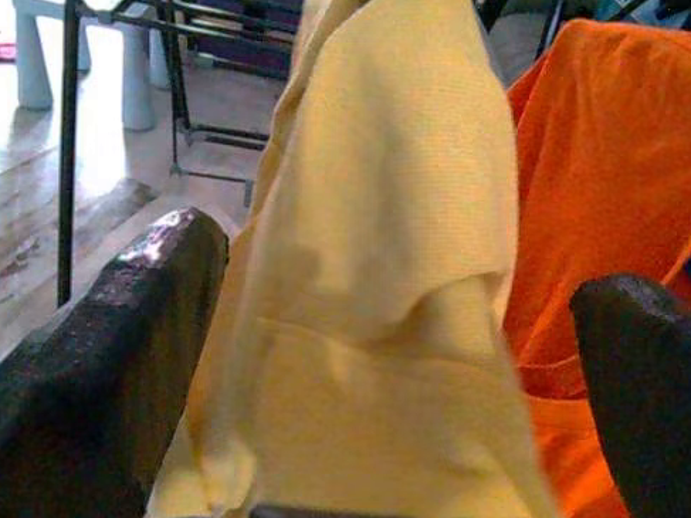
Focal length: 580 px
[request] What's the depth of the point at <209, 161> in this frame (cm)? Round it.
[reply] 115 centimetres
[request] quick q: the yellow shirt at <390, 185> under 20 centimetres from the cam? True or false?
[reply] true
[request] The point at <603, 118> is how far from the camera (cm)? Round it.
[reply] 31 centimetres
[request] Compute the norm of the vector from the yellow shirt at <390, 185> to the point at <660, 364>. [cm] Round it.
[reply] 5 centimetres
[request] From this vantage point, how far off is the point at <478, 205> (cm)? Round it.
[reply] 10 centimetres
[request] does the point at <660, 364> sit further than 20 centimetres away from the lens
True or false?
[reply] false
